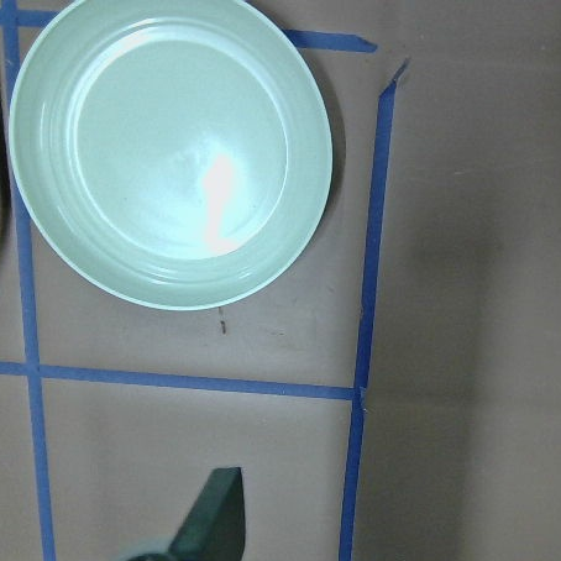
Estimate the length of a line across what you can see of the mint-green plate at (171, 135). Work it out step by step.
True size: about 19.8 cm
Opposite edges: (11, 155), (330, 155)
Size in pixels = 330 - 11 = 319 px
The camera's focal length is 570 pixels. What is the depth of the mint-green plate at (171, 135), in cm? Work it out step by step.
Depth = focal length * true size / size in pixels = 570 * 19.8 / 319 = 35.4 cm
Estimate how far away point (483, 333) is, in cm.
41.1
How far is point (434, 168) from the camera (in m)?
0.381
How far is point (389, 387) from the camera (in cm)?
42.1
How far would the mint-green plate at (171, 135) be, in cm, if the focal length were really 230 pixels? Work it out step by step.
Depth = focal length * true size / size in pixels = 230 * 19.8 / 319 = 14.3 cm
